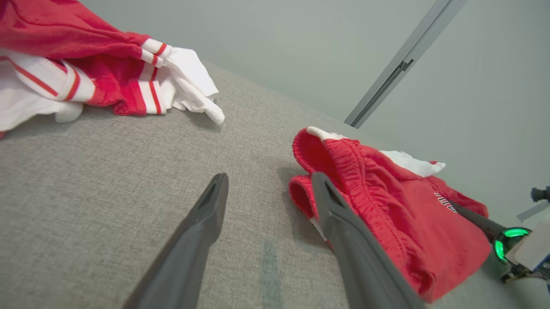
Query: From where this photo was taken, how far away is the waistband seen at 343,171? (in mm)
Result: 150
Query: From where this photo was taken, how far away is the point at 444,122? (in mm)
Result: 685
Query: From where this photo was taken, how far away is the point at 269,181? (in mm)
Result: 184
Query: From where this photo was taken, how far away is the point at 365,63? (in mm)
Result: 583
